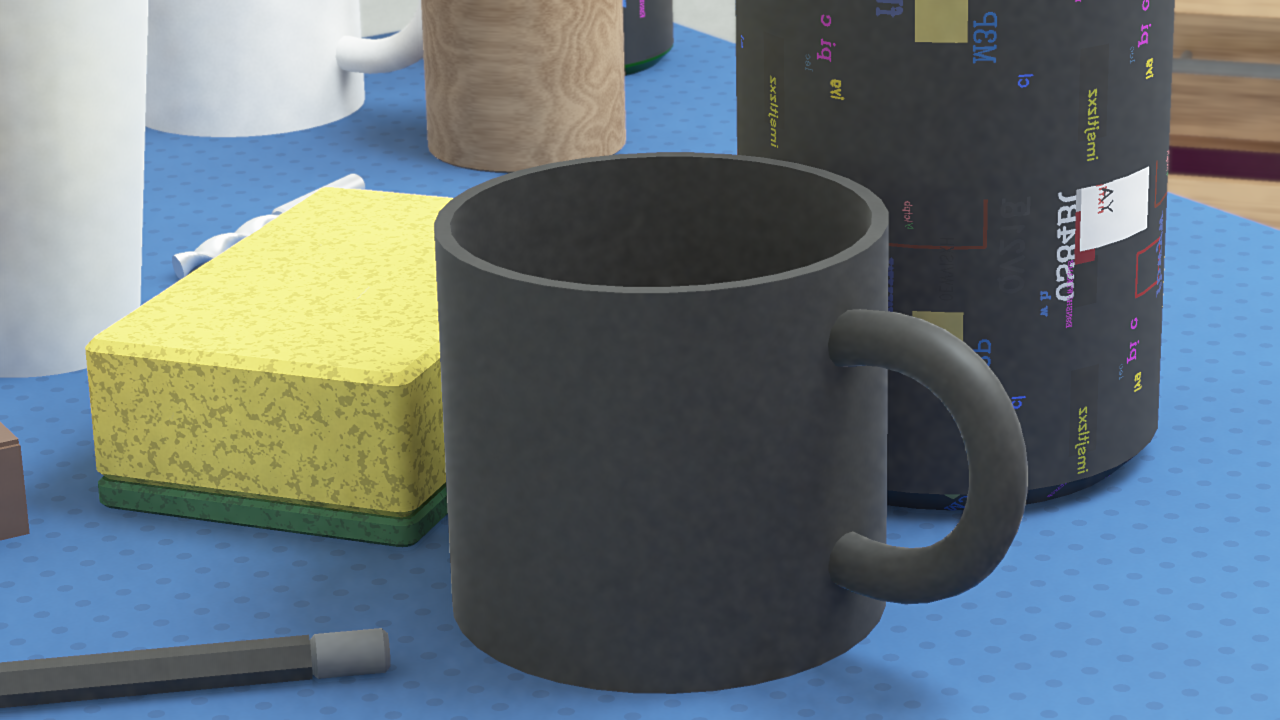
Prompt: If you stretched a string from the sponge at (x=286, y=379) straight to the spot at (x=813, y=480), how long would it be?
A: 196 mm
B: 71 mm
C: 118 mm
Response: C

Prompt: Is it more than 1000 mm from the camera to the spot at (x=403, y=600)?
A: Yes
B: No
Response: B

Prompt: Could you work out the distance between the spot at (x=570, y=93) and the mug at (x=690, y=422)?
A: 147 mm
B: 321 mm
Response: B

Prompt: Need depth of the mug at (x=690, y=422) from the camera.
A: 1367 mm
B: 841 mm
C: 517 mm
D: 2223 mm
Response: C

